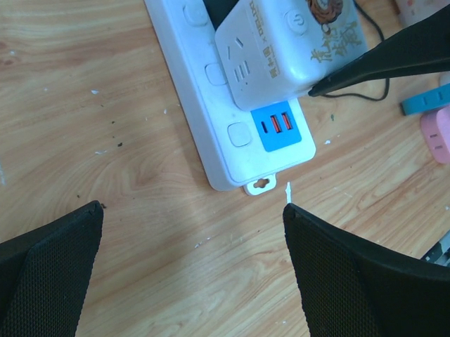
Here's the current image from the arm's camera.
**Question:** Fill the blank with right or left so the sentence is incorrect for the camera view: 'The gripper is not to the ___ of the plug at pixel (448,128).'
**Answer:** left

**Question:** If a flash went off at the camera, which object would its light reach last, the plug at pixel (448,128) or the power strip at pixel (254,143)?
**Answer:** the plug

**Question:** If they were exactly equal in size, which would fill more of the frame: the plug at pixel (448,128) or the power strip at pixel (254,143)?
**Answer:** the power strip

**Question:** Suppose this picture is shown in an ordinary, unmirrored preview. Does the plug at pixel (448,128) appear on the left or right side of the power strip at pixel (254,143)?
**Answer:** right

